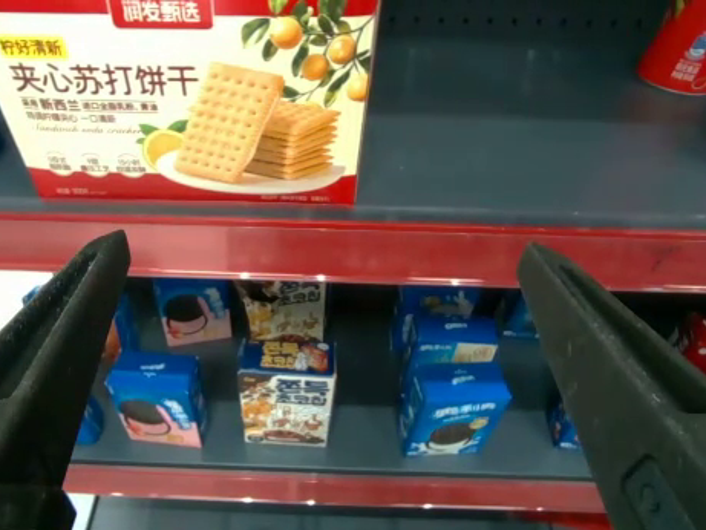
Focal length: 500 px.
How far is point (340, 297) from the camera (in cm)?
82.1
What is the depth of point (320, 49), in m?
0.248
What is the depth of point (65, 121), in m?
0.295
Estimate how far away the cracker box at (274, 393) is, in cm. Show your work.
Actual size ≈ 10.9 cm
Endpoints: (241, 393), (333, 393)
Apparent size = 333 - 241 = 92 px
Depth = focal length · actual size / apparent size = 500 · 10.9 / 92 = 59.2 cm
